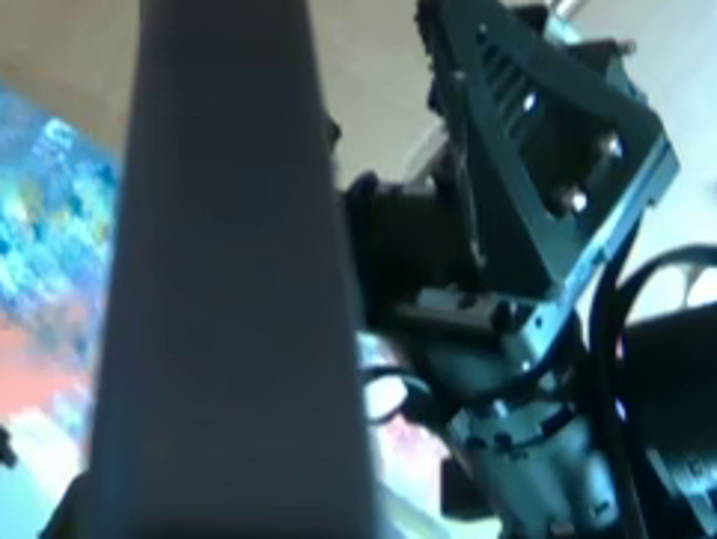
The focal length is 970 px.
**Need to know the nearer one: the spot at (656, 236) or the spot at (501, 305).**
The spot at (501, 305)

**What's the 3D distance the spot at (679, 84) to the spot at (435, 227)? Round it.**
0.71 meters

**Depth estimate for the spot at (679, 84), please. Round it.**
0.96 meters

